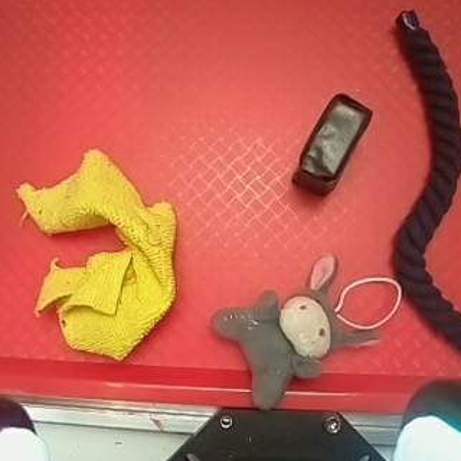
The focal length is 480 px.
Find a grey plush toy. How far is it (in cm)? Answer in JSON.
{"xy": [284, 342], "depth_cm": 26.4}
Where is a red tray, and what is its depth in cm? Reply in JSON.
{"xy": [182, 43], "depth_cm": 30.5}
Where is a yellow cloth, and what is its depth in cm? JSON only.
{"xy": [111, 300], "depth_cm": 27.2}
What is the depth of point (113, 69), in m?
0.304
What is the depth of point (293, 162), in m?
0.297
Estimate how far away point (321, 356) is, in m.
0.265
